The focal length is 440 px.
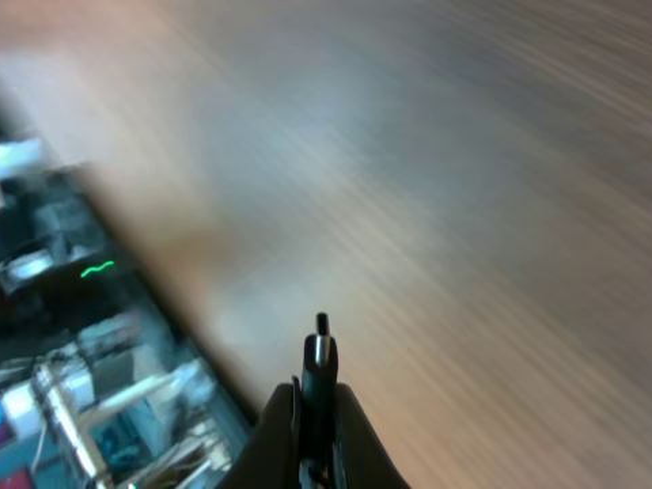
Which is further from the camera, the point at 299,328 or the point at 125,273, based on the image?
the point at 125,273

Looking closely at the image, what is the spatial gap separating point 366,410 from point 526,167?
0.152 m

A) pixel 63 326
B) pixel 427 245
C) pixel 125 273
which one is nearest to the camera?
pixel 427 245

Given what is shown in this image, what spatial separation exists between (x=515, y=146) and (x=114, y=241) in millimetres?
380

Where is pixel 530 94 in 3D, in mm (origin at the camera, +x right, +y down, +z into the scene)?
(56, -41, 122)

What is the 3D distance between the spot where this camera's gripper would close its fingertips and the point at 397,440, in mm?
144

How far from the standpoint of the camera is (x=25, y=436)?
5.281ft

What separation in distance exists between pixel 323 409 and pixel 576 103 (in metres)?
0.100

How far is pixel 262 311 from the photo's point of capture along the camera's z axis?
268 mm

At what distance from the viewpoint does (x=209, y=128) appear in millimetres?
239

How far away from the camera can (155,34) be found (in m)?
0.245

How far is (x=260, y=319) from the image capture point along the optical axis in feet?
0.899

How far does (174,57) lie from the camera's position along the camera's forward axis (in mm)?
240

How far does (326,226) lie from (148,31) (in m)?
0.162

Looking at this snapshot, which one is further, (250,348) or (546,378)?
(250,348)

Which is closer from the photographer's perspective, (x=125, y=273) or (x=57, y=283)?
(x=57, y=283)

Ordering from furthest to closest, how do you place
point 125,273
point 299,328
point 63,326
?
point 125,273 > point 63,326 > point 299,328

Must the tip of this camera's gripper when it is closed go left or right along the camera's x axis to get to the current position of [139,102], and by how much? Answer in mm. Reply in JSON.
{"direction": "left", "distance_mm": 122}

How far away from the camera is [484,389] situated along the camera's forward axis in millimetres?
169

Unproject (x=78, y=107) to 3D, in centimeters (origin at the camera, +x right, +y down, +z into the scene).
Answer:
(-21.5, -11.8, 37.4)

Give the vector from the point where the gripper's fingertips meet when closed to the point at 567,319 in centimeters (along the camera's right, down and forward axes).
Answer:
(7.7, -1.1, 4.2)

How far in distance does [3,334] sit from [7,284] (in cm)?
4.4

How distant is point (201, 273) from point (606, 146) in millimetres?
259

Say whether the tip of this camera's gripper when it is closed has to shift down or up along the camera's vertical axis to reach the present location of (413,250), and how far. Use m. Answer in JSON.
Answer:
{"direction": "up", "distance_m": 0.032}

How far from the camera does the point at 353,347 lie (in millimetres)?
217

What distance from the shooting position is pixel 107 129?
34.2 cm

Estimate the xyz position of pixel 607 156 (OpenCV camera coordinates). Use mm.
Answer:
(73, -23, 114)
